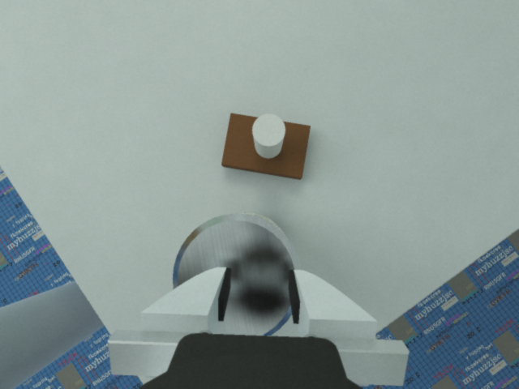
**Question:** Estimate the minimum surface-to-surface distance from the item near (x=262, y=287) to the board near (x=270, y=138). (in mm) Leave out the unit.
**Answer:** 39

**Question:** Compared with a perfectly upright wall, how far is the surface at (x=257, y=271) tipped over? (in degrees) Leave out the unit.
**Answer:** 90

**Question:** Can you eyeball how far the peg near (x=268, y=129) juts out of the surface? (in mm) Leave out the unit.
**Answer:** 48

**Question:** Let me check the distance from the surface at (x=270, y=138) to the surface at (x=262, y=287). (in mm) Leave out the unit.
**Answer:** 108

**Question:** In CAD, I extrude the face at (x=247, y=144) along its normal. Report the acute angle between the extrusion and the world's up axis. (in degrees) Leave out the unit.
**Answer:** 0

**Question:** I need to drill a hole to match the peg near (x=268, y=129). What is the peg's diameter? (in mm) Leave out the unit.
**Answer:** 25

